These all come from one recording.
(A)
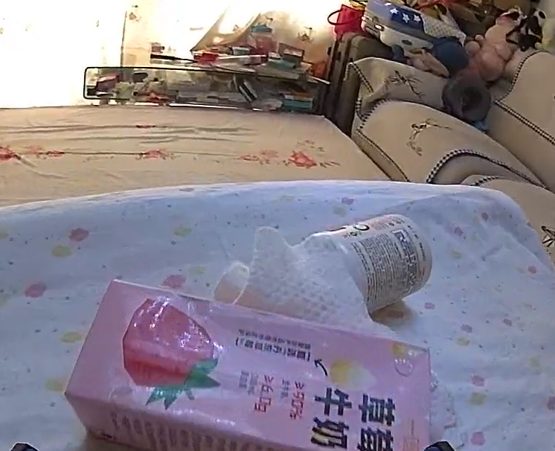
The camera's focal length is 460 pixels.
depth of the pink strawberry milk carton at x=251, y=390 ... 0.5 ft
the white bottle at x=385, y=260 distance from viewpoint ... 0.7 ft
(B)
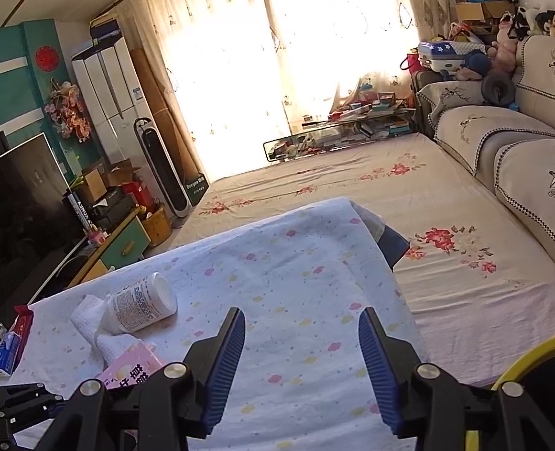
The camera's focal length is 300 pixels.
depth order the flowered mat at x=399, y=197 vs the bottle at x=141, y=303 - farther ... The flowered mat
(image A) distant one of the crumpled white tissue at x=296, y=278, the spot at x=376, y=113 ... The spot at x=376, y=113
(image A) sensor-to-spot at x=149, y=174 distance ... 5.0 ft
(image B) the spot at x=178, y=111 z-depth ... 8.5 ft
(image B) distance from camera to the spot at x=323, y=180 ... 5.9 ft
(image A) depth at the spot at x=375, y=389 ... 0.5 ft
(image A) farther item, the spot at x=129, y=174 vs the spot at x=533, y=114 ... The spot at x=533, y=114
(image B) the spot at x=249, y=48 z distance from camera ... 7.4 ft
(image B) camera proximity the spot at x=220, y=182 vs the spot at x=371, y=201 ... The spot at x=371, y=201
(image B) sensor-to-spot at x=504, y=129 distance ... 3.3 ft
